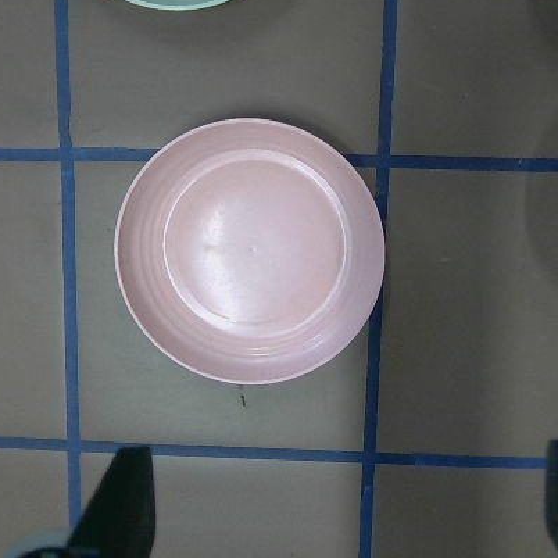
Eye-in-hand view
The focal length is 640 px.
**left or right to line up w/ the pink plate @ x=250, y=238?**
left

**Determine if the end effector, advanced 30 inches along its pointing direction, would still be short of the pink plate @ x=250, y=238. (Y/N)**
N

